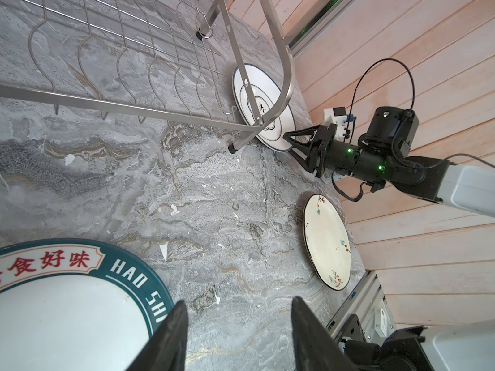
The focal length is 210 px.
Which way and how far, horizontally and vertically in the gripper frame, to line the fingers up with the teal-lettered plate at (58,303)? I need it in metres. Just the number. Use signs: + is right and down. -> -0.153, 0.071
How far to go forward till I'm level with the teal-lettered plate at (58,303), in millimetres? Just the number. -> 59
